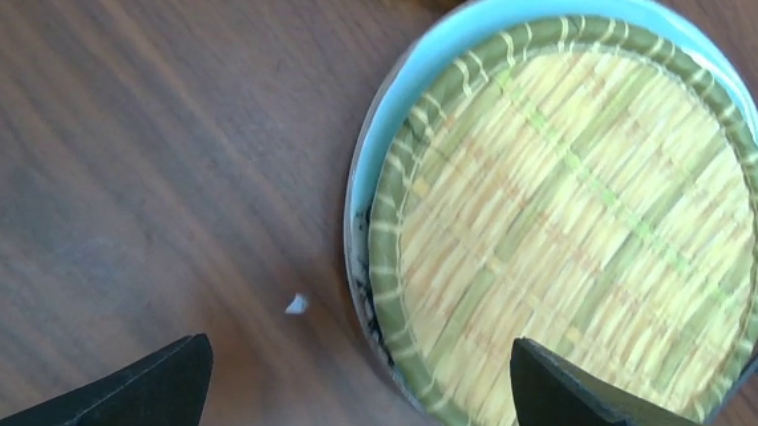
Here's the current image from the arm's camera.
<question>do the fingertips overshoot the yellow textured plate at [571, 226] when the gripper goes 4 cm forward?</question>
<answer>nope</answer>
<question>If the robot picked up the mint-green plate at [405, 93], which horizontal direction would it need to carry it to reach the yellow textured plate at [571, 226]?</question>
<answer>right</answer>
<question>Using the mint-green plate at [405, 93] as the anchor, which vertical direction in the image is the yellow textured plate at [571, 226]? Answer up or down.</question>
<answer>down</answer>
